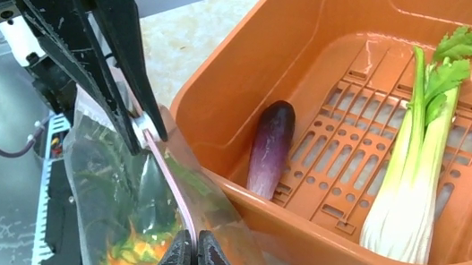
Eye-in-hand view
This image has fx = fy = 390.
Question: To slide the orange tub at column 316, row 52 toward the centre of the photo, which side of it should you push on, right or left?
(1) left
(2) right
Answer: 2

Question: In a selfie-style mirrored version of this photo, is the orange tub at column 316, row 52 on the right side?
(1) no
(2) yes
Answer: 1

